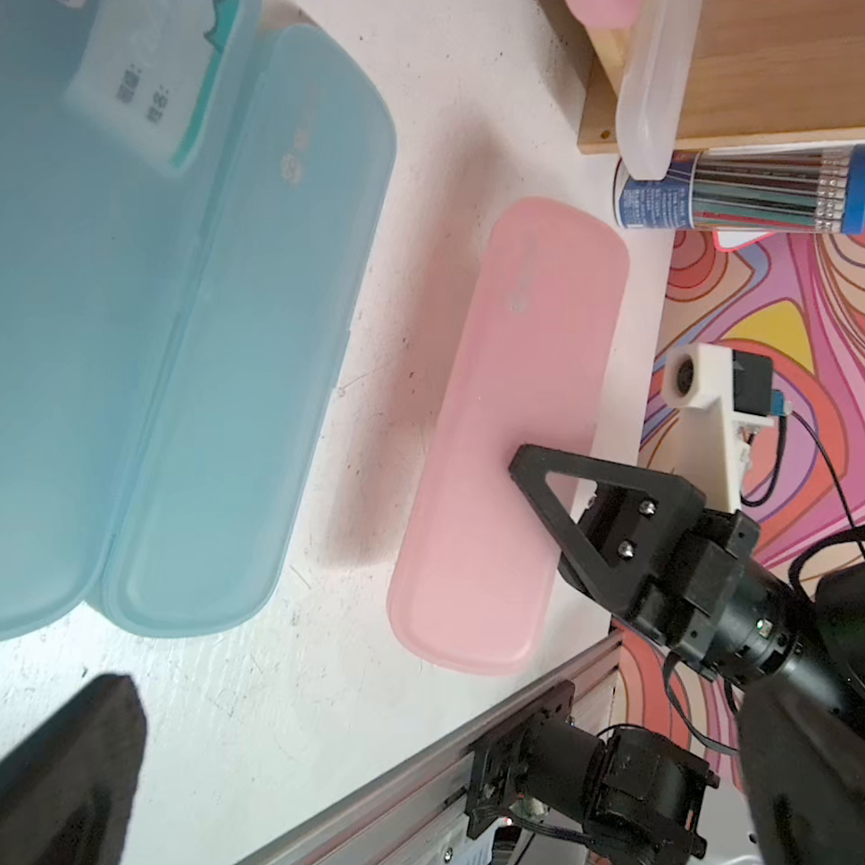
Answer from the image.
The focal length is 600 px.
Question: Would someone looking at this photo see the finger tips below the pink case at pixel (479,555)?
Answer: yes

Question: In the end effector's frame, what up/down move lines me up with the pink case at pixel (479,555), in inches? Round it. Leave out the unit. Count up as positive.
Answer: -4

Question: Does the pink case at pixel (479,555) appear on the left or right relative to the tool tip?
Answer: right

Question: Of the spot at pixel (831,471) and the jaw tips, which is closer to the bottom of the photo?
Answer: the jaw tips

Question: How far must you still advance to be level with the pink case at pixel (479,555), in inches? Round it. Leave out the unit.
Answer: 6

